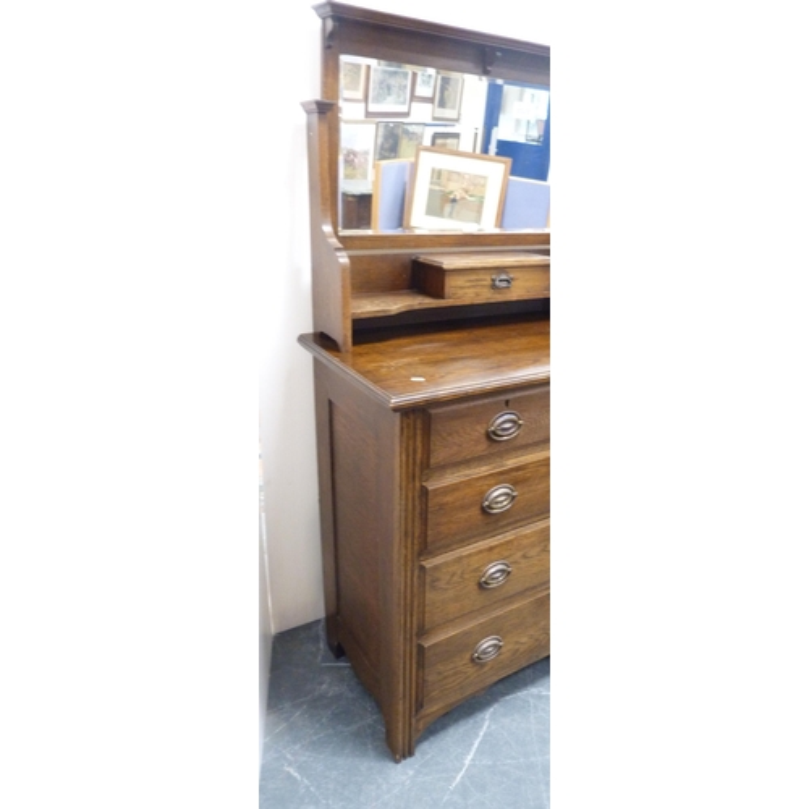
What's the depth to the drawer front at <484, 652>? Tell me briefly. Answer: The drawer front at <484, 652> sits about 1.86 m away.
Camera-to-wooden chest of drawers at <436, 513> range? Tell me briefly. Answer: That's 1.67 m.
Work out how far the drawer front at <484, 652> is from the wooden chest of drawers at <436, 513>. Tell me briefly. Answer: Roughly 0.40 m.
